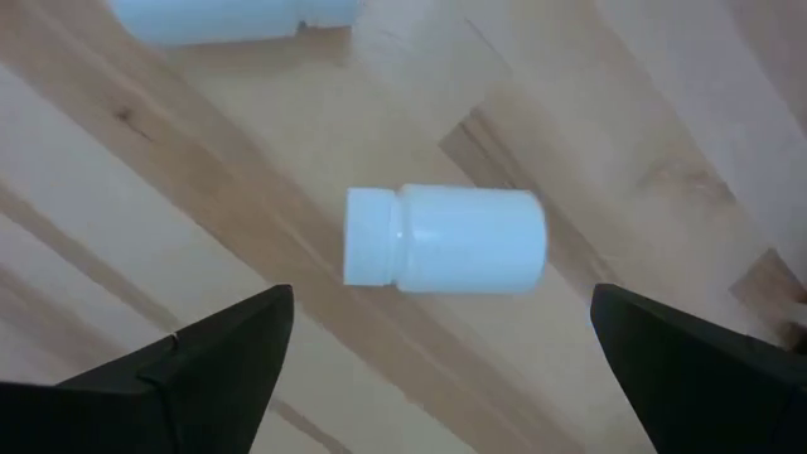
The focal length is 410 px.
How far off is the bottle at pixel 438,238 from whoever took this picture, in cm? I'd say 13.8 cm.
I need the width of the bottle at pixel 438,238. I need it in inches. Approximately 1.5 in.
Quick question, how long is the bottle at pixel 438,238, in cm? About 6.9 cm.
